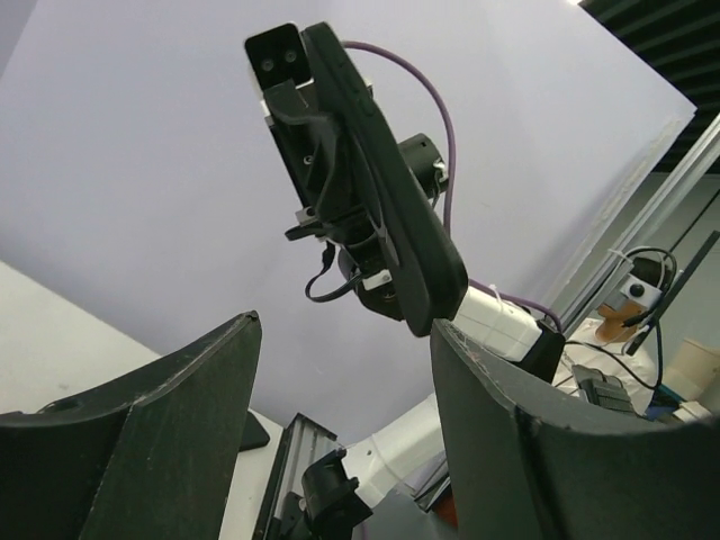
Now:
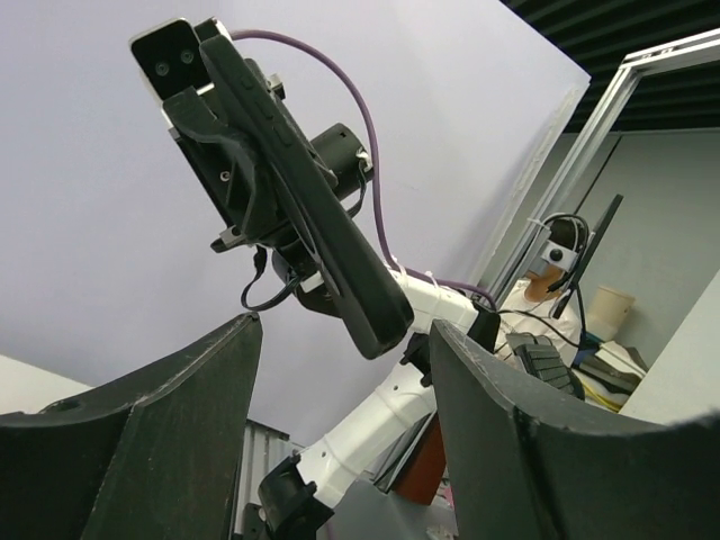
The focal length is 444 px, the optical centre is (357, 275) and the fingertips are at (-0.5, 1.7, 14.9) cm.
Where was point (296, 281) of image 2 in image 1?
[359, 278]
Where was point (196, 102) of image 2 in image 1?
[293, 92]
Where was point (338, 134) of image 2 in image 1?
[418, 143]
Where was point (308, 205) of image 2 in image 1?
[381, 167]
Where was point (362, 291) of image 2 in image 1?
[422, 248]
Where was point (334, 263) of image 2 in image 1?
[399, 225]
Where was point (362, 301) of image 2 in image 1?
[420, 259]
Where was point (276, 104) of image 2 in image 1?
[364, 83]
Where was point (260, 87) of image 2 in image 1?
[352, 64]
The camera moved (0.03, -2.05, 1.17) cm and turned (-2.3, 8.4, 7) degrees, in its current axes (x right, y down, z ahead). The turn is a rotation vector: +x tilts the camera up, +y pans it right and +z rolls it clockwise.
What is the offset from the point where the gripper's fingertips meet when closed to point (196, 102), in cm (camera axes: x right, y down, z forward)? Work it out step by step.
In image 1: (293, 92)
Lens distortion: small
Without the rotation = (293, 92) rotated by (2.3, -8.4, -7) degrees = (198, 77)
Parallax in y = 77 − 102 = -25 px
Pixels from centre = 77 − 275 = -198 px
Depth = (focal length × move down − pixels from centre × move ahead) / parallax = (444 × (-2.05) − (-198) × 1.17) / (-25) = (-910.2 − (-231.66)) / (-25) = -678.54 / (-25) = 27.1 cm
Right of the camera = (x − centre x) × depth / focal length = (196 − 357) × 27.1 / 444 = -9.8 cm
Down from the camera = (y − centre y) × depth / focal length = (102 − 275) × 27.1 / 444 = -10.6 cm
Offset = (right, down, depth) − fingertips = (-9.8, -10.6, 27.1) − (-0.5, 1.7, 14.9) = (-9.3, -12.3, 12.2) cm
Would closing now pinch that exact spot? no
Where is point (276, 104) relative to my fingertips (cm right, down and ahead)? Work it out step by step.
In image 1: (364, 83)
Lens distortion: small
Without the rotation = (364, 83) rotated by (2.3, -8.4, -7) degrees = (273, 64)
Parallax in y = 64 − 104 = -40 px
Pixels from centre = 64 − 275 = -211 px
Depth = (focal length × move down − pixels from centre × move ahead) / parallax = (444 × (-2.05) − (-211) × 1.17) / (-40) = (-910.2 − (-246.87)) / (-40) = -663.33 / (-40) = 16.6 cm
Right of the camera = (x − centre x) × depth / focal length = (276 − 357) × 16.6 / 444 = -3.0 cm
Down from the camera = (y − centre y) × depth / focal length = (104 − 275) × 16.6 / 444 = -6.4 cm
Offset = (right, down, depth) − fingertips = (-3.0, -6.4, 16.6) − (-0.5, 1.7, 14.9) = (-2.5, -8.1, 1.7) cm
Would closing now pinch that exact spot? no
